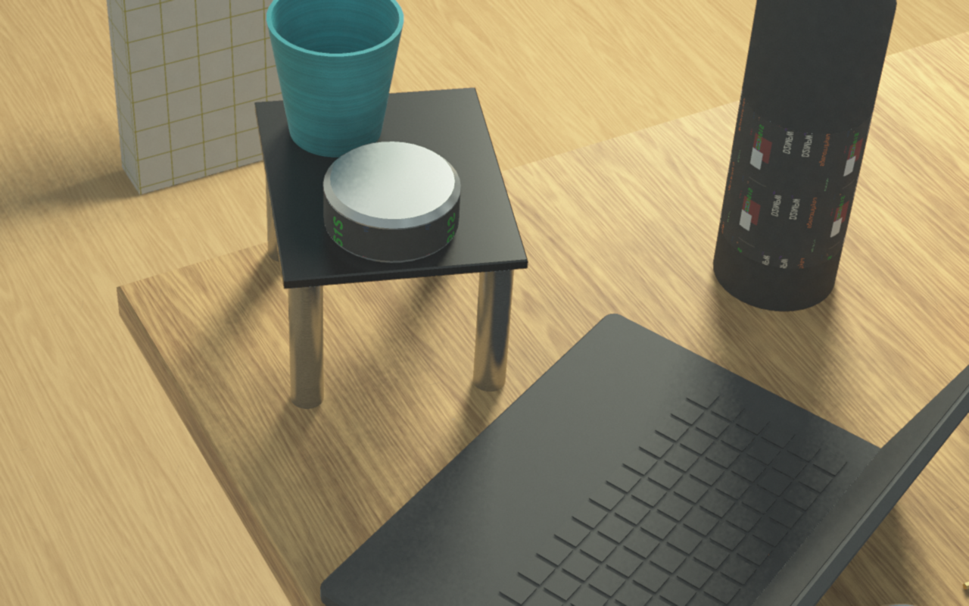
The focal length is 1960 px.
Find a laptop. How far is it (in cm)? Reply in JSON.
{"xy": [643, 491], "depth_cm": 121.8}
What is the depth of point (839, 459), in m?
1.25
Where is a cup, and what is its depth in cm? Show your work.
Pixel: (334, 85)
Edge pixels: (278, 78), (391, 78)
Apparent size = 391 - 278 = 113 px
Physical size ≈ 7.2 cm
Distance = focal length * physical size / apparent size = 1960 * 7.2 / 113 = 124.9 cm
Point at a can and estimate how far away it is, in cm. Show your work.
Pixel: (391, 201)
Edge pixels: (323, 202), (459, 202)
Apparent size = 459 - 323 = 136 px
Physical size ≈ 8.3 cm
Distance = focal length * physical size / apparent size = 1960 * 8.3 / 136 = 119.6 cm
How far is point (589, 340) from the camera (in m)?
1.32
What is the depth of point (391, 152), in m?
1.23
